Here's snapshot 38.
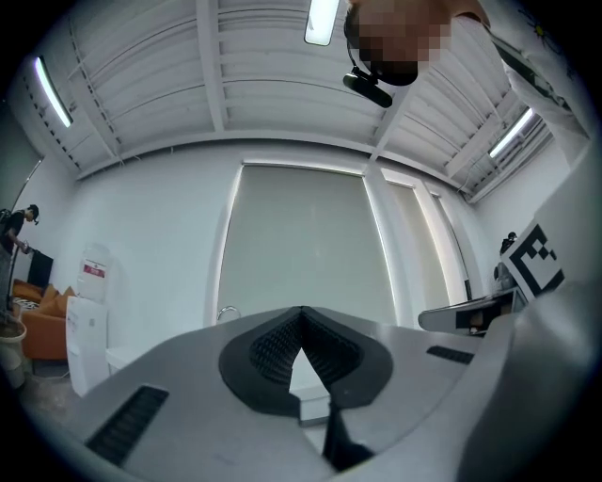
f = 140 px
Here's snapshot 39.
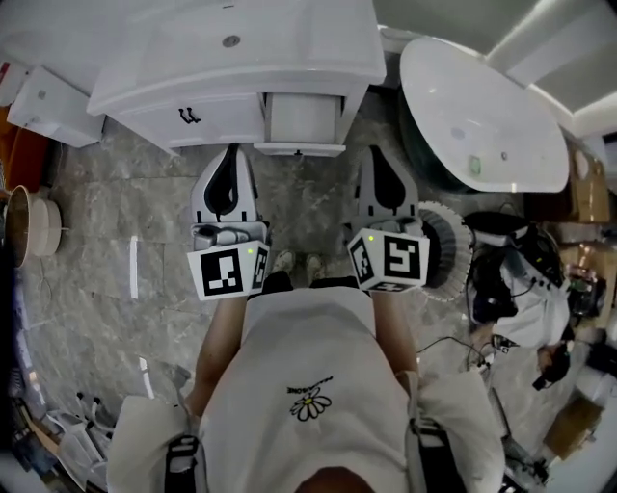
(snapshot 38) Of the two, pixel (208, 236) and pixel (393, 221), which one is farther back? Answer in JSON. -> {"result": "pixel (393, 221)"}
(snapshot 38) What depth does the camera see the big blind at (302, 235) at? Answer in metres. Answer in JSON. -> {"result_m": 1.271}
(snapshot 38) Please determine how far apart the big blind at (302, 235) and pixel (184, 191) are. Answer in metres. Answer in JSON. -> {"result_m": 1.192}
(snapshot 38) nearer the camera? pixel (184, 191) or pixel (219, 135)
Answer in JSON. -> {"result": "pixel (184, 191)"}
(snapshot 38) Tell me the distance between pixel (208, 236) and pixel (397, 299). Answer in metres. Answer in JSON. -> {"result_m": 1.701}
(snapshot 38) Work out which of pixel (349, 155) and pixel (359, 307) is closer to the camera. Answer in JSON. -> {"result": "pixel (359, 307)"}
